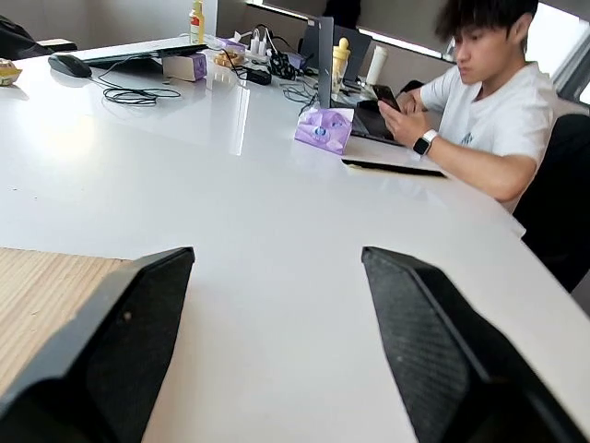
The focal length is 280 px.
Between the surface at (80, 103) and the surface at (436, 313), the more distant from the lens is the surface at (80, 103).
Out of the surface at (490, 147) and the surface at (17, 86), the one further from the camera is the surface at (490, 147).
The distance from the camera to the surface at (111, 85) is 24.7 in.
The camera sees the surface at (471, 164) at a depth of 25.2 in.
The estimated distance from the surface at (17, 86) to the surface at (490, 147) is 41.5 in.
